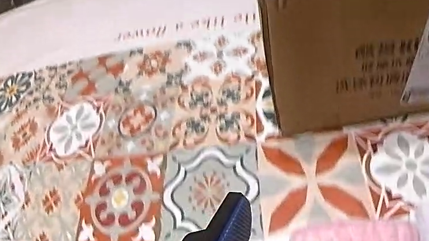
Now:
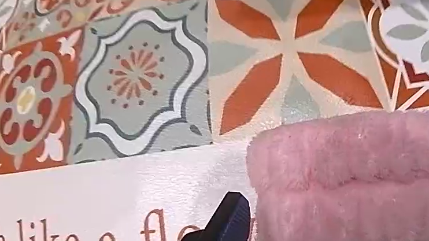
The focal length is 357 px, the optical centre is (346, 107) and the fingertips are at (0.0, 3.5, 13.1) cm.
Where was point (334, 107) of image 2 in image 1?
[340, 218]
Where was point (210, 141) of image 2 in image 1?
[262, 238]
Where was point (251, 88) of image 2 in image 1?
[288, 206]
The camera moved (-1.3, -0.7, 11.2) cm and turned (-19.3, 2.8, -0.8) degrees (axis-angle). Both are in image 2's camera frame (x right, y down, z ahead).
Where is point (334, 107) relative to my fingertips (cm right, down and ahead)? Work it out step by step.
Match in image 1: (340, 218)
Lens distortion: too large to triangulate
Estimated depth ~ 17.7 cm
Right of the camera = (x - centre x) * depth / focal length = (334 - 346) * 17.7 / 357 = -0.6 cm
Down from the camera = (y - centre y) * depth / focal length = (107 - 107) * 17.7 / 357 = 0.0 cm
Offset = (right, down, depth) - fingertips = (-0.6, 0.0, 17.7) - (0.0, 3.5, 13.1) = (-0.6, -3.5, 4.6) cm
Would closing now pinch that exact spot? no
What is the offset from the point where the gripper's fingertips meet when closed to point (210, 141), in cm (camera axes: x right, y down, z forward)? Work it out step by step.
Match in image 1: (262, 238)
Lens distortion: significant, but it mostly cancels in the depth
Corrected for the turn = (262, 238) rotated by (19.3, -2.8, 0.8) degrees = (248, 112)
Shift in x = 248 - 210 = 38 px
Pixels from centre = 248 - 346 = -98 px
Depth = (focal length * move right - pixels from centre * move ahead) / shift = (357 * (-1.3) - (-98) * 11.2) / 38 = (-464.1 - (-1097.6)) / 38 = 633.5 / 38 = 16.7 cm
Right of the camera ~ -6.7 cm
Down from the camera ~ 1.7 cm
Offset = (right, down, depth) - fingertips = (-6.7, 1.7, 16.7) - (0.0, 3.5, 13.1) = (-6.7, -1.8, 3.6) cm
Would closing now pinch that exact spot? no
